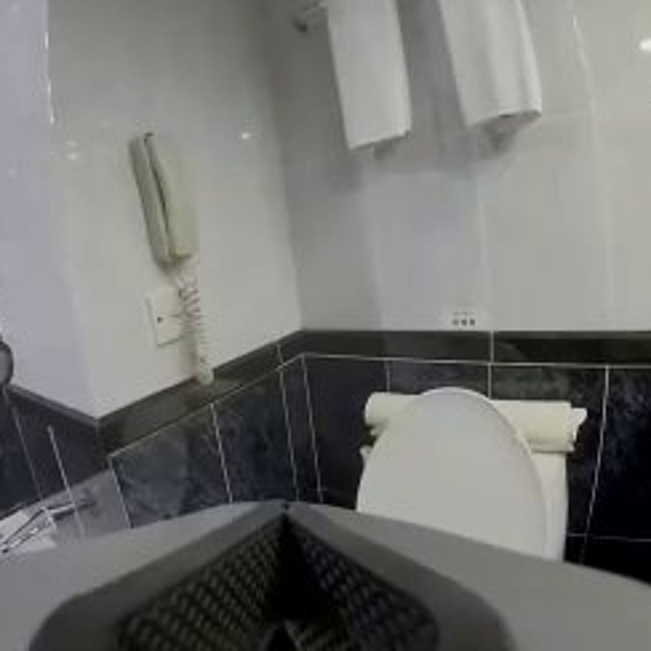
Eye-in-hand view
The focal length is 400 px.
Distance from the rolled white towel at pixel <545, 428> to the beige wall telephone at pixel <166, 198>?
Approximately 77 cm.
